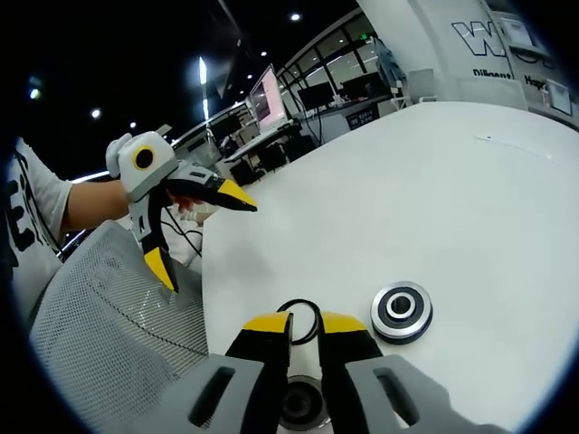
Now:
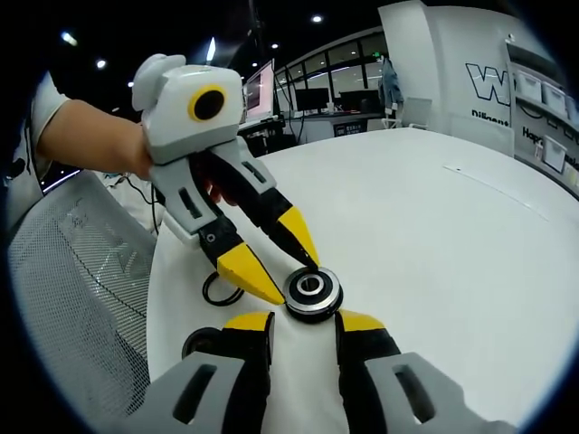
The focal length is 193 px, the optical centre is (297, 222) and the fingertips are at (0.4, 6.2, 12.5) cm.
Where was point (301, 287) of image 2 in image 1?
[391, 309]
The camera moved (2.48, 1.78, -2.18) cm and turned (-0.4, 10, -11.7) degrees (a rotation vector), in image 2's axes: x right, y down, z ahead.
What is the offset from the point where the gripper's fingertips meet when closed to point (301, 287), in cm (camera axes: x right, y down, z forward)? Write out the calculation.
Match in image 1: (391, 309)
Lens distortion: too large to triangulate
Depth by eye ≈ 13.1 cm
Right of the camera ≈ 0.3 cm
Down from the camera ≈ 4.6 cm
Offset = (right, down, depth) - fingertips = (0.3, 4.6, 13.1) - (0.4, 6.2, 12.5) = (-0.1, -1.6, 0.6) cm
Between the fingers? maybe
